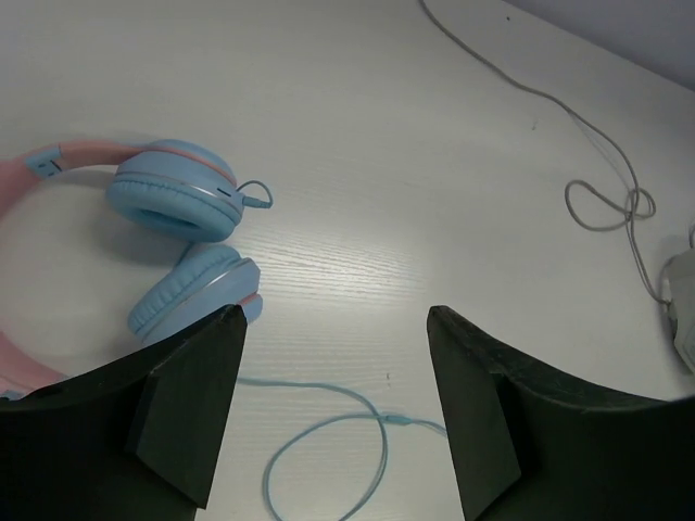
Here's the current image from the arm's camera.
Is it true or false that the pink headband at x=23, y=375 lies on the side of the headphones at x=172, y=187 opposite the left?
false

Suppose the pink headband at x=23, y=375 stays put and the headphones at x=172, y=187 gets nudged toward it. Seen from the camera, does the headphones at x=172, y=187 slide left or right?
left

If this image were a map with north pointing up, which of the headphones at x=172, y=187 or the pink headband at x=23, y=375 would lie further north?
the headphones

